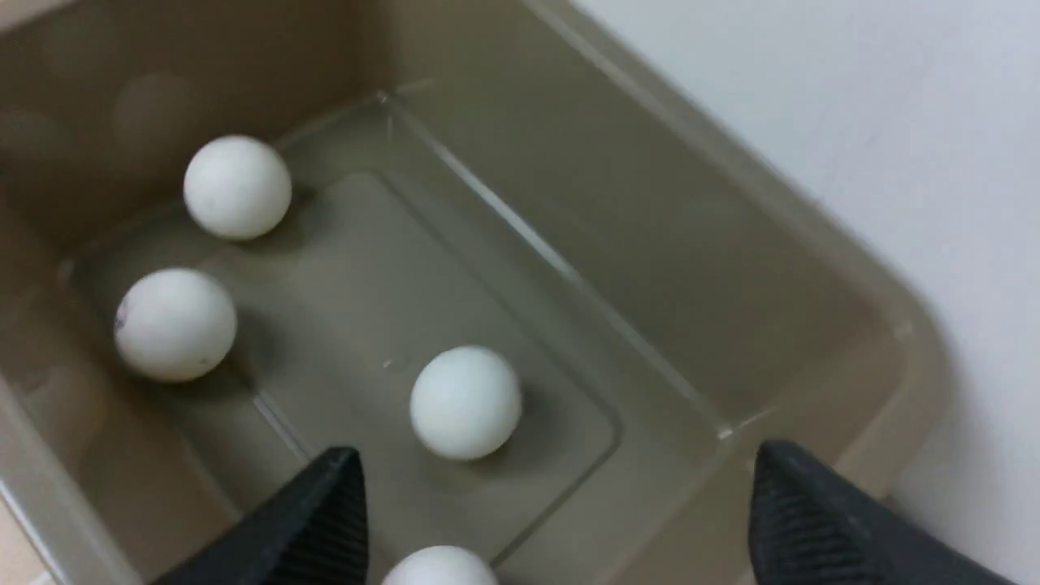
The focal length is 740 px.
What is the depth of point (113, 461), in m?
0.209
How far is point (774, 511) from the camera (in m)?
0.109
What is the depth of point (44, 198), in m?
0.283
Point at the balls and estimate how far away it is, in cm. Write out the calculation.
Location: (465, 402)
Edge pixels: (424, 445), (508, 361)
Apparent span = sqrt((508 - 424)^2 + (445 - 361)^2) = 119 px
Physical span: about 4.3 cm
Distance = focal length * physical span / apparent span = 740 * 4.3 / 119 = 26.7 cm
